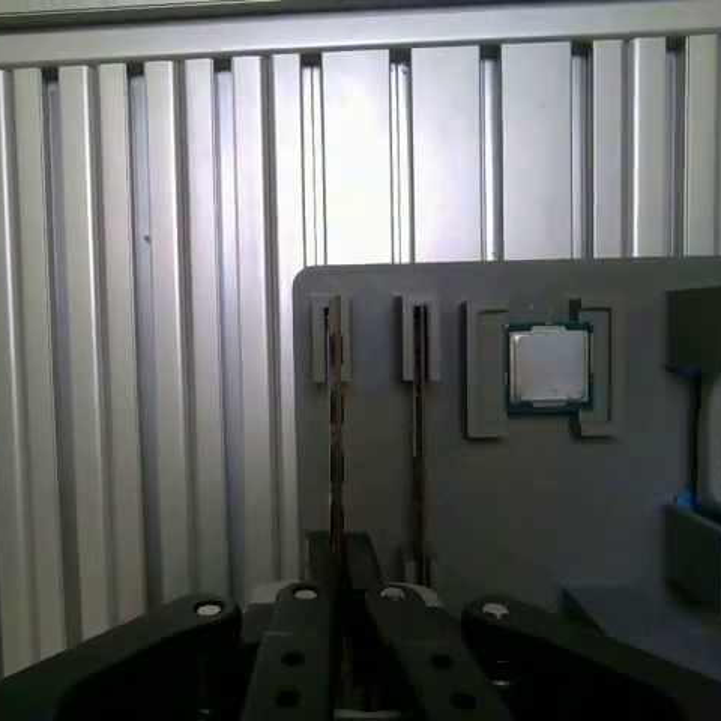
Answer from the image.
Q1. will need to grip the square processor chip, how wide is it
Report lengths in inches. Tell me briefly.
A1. It's about 1.4 in across.

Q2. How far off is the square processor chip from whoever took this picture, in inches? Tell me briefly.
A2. 9.6 in.

